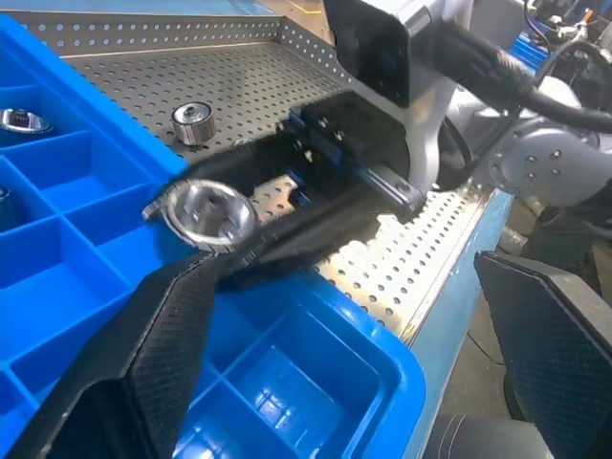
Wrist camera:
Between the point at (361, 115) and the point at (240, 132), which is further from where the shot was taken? The point at (240, 132).
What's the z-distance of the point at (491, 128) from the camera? 7.6 inches.
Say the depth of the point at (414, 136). 6.4 inches.
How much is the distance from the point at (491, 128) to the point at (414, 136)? 2.3 inches.
